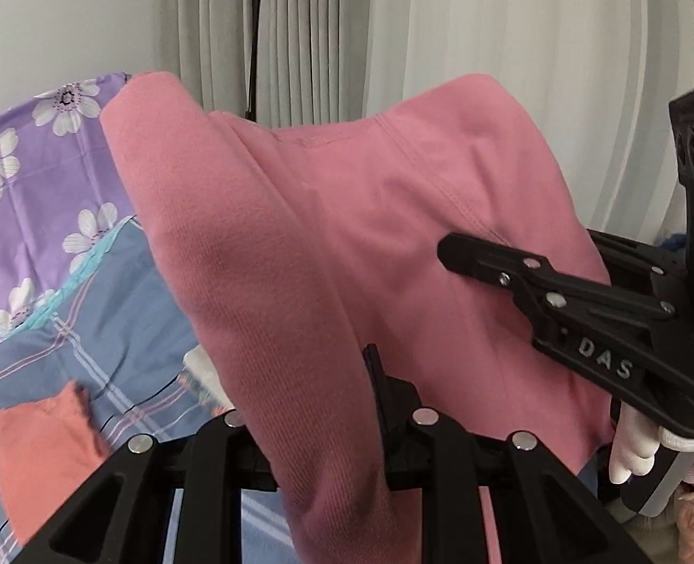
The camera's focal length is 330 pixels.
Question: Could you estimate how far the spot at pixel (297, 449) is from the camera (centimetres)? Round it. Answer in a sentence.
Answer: Seen from the camera, the spot at pixel (297, 449) lies at a depth of 7 cm.

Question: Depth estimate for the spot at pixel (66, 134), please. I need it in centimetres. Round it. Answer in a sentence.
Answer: Relative to the camera, the spot at pixel (66, 134) sits at a depth of 59 cm.

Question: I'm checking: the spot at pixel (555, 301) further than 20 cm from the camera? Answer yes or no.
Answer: no

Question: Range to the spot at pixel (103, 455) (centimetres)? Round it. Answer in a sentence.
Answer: The spot at pixel (103, 455) lies at roughly 24 cm from the camera.

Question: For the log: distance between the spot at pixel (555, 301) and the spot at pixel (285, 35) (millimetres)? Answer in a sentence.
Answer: A string stretched from the spot at pixel (555, 301) to the spot at pixel (285, 35) would measure 940 mm.

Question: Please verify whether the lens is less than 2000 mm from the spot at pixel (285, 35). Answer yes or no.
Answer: yes

